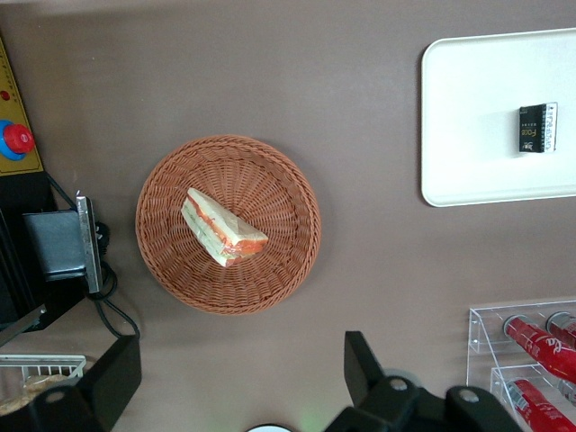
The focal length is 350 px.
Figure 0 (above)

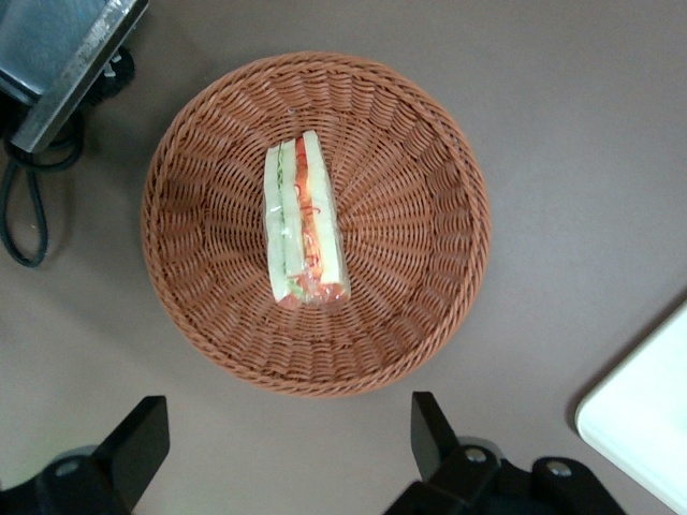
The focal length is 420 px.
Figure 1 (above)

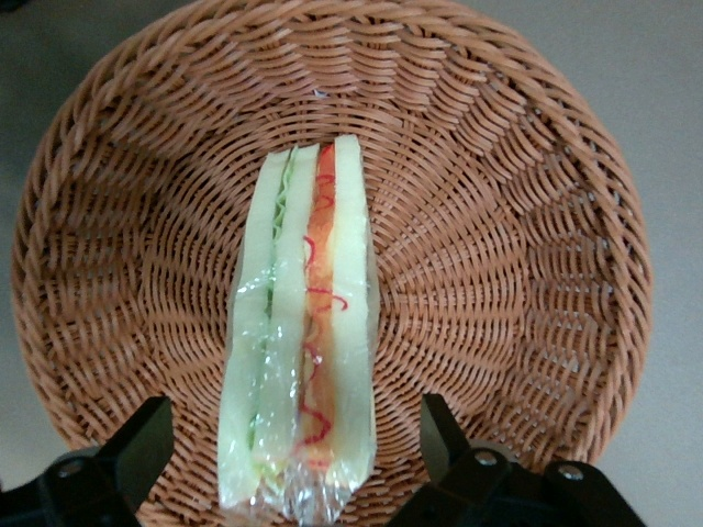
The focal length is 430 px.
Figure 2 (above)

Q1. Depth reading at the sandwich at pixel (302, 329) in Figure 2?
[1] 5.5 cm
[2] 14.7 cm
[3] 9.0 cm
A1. 2

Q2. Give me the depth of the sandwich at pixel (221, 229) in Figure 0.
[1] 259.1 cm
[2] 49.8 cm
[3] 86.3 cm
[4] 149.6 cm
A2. 2

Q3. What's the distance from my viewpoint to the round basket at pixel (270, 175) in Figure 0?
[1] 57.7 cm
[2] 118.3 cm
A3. 1

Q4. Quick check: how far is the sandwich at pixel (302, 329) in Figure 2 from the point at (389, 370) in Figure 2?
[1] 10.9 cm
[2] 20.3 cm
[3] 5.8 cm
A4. 1

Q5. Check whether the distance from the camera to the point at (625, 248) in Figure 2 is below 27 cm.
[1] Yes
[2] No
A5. 1

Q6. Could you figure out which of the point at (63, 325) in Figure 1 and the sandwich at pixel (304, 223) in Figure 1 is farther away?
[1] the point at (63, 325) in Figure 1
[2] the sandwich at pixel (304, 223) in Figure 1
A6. 1

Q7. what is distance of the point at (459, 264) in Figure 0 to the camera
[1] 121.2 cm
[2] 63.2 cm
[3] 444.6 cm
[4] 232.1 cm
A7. 2

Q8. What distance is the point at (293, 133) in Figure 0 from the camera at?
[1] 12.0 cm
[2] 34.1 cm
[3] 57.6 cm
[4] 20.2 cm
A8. 3

